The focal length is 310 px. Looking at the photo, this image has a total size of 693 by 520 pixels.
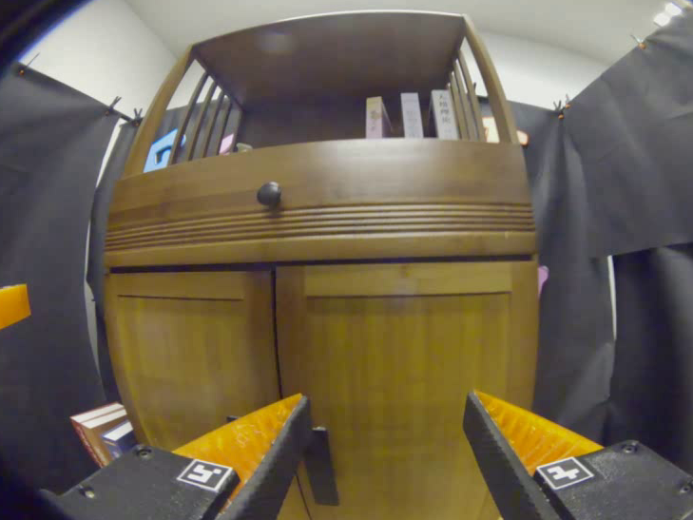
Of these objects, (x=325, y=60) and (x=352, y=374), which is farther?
(x=325, y=60)

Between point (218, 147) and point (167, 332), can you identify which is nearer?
point (167, 332)

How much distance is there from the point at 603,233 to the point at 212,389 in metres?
1.149

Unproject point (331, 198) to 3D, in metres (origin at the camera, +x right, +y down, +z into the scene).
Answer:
(-0.017, -0.074, 0.314)

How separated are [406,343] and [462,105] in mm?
547

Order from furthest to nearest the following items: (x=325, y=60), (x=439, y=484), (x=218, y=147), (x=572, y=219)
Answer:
(x=572, y=219)
(x=218, y=147)
(x=325, y=60)
(x=439, y=484)

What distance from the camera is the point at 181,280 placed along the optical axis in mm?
324

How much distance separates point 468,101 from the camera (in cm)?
50.6

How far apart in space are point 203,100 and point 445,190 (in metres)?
0.690

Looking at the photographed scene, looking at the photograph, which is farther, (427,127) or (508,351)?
(427,127)

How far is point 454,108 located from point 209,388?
754mm

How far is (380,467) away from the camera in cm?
28.0

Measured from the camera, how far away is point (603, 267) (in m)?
0.795

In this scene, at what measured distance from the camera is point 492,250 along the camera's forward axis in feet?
0.939

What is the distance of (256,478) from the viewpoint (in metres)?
0.073

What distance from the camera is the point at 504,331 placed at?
282 millimetres

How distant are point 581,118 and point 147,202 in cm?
144.2

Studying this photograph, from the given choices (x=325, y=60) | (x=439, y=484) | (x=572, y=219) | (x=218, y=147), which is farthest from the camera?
(x=572, y=219)

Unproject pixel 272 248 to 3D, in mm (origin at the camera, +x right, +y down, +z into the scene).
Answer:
(-78, -14, 312)

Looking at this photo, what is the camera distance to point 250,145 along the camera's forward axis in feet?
2.622

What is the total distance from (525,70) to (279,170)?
1602mm

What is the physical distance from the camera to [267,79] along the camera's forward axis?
65.5 centimetres

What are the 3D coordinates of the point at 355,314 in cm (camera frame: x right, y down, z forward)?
(0.8, 6.2, 30.4)
